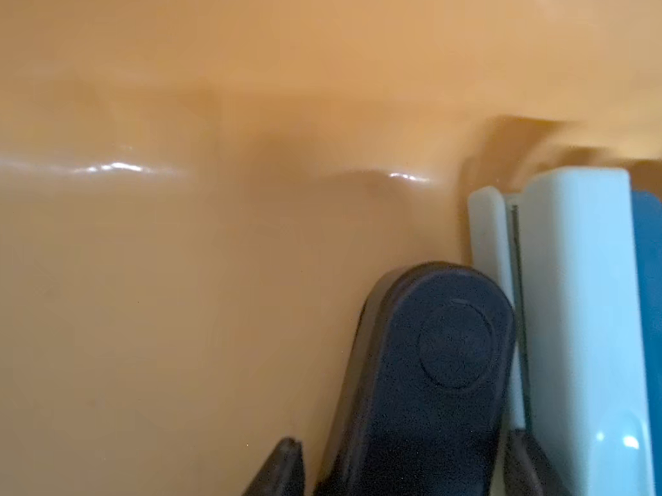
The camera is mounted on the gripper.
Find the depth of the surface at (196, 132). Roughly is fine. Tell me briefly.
The surface at (196, 132) is at a depth of 4 in.
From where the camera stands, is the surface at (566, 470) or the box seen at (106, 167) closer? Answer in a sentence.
In the comparison between the surface at (566, 470) and the box seen at (106, 167), the closer to the camera is the surface at (566, 470).
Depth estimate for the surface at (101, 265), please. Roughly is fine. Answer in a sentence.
In this image, the depth of the surface at (101, 265) is roughly 4 in.
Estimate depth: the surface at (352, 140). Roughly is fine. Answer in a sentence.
From the viewpoint of this photo, the surface at (352, 140) is 4 in away.
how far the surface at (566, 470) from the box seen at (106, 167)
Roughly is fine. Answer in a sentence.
As the crow flies, the surface at (566, 470) to the box seen at (106, 167) is 4 in.
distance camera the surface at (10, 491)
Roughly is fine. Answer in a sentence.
The distance from the camera to the surface at (10, 491) comes out to 4 in.
